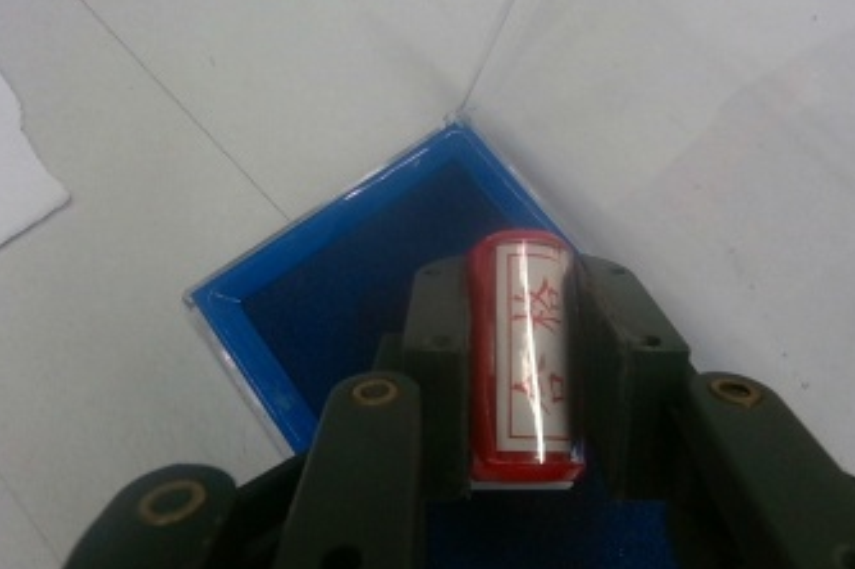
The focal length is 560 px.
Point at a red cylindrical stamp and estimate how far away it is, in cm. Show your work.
Pixel: (520, 260)
Endpoints: (524, 231), (527, 482)
Span in pixels = sqrt((527 - 524)^2 + (482 - 231)^2) = 251 px
True span ≈ 4.1 cm
Depth = focal length * true span / span in pixels = 560 * 4.1 / 251 = 9.1 cm
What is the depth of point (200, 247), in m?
0.153
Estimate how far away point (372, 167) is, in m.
0.164
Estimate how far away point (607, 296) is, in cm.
8.6
